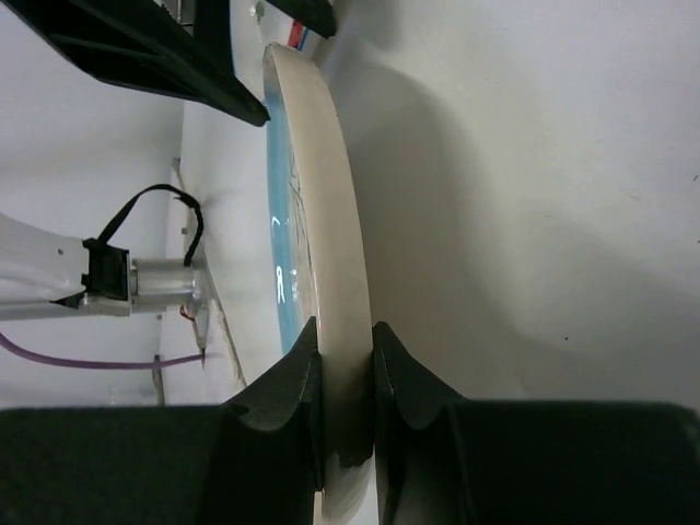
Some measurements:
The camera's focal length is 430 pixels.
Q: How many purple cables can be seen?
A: There is one purple cable.
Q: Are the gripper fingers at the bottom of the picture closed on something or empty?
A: They are closed on the pale rim of an object.
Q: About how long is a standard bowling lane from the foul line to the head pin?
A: It is 60 feet, or about 18 metres, long.
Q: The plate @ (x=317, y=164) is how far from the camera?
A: 11.7 cm
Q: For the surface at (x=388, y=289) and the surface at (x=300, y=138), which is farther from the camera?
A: the surface at (x=388, y=289)
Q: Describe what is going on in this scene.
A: Black gripper fingers are holding the pale rim of a round object with a light blue inside, above a white surface. More black gripper fingers reach in from the top, next to the object. On the left is a white and silver robot arm with a black strap and a cable beside it.
